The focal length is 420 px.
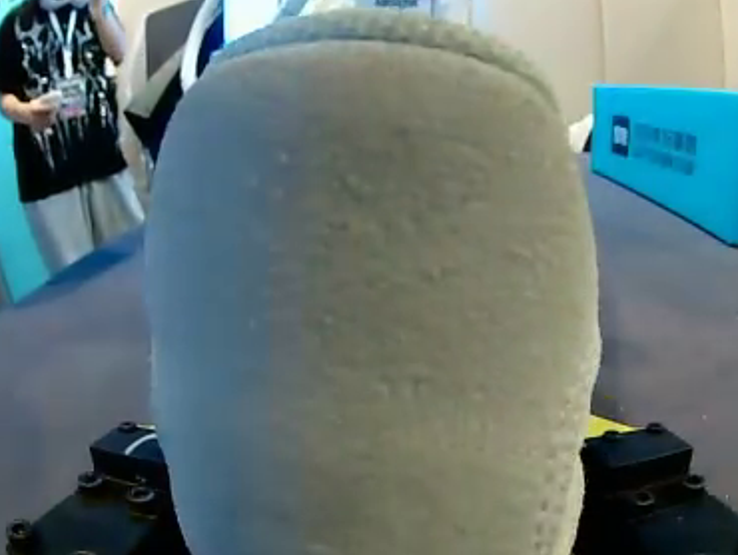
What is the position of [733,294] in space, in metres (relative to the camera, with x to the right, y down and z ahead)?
(0.249, 0.017, 0.209)

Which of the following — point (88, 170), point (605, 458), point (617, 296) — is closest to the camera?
point (605, 458)

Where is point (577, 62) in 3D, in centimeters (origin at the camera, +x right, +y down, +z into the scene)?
(97.3, -100.0, 161.0)

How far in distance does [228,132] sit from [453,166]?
0.093ft

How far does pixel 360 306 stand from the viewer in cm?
4.7

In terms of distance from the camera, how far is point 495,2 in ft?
5.134

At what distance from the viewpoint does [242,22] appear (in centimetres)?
152.1

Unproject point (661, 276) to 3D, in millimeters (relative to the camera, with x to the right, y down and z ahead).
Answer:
(207, 2, 247)

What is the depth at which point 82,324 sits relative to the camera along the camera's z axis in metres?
0.239

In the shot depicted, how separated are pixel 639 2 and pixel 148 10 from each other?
282.5 cm

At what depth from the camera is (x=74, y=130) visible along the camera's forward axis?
95.7 cm

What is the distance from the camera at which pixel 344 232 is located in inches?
1.84

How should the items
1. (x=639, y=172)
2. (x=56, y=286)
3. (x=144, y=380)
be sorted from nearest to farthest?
(x=144, y=380) → (x=56, y=286) → (x=639, y=172)

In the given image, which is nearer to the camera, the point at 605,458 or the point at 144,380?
the point at 605,458

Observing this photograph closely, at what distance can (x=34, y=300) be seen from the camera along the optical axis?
0.275 meters

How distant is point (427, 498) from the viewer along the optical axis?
0.044 meters

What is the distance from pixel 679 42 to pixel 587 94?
0.643 metres

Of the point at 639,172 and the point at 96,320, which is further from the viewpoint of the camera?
the point at 639,172

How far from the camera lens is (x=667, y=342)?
0.180 metres

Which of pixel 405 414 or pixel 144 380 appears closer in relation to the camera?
pixel 405 414

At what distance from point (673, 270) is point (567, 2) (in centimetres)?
190.7

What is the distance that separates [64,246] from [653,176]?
4.612 feet

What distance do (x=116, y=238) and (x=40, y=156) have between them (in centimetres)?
83.7
